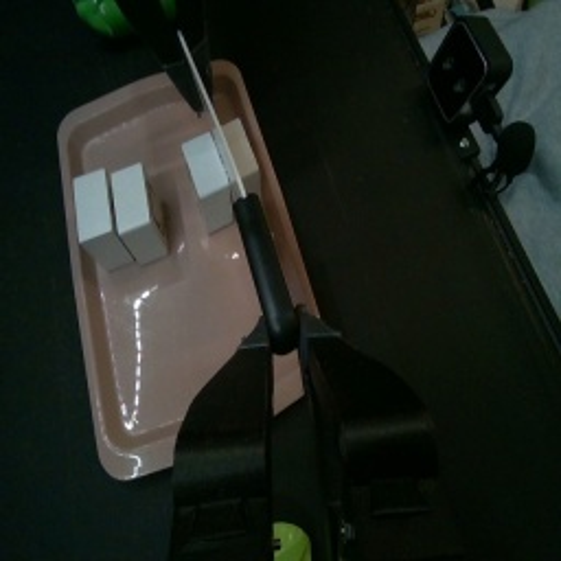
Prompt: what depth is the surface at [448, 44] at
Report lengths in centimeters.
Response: around 25.2 cm

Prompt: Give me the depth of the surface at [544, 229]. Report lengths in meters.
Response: around 0.273 m

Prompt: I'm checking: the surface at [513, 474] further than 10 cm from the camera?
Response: yes

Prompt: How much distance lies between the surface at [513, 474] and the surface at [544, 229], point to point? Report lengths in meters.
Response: around 0.153 m

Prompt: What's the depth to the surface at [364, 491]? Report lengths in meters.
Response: around 0.071 m

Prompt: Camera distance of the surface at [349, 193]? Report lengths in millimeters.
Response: around 262 mm

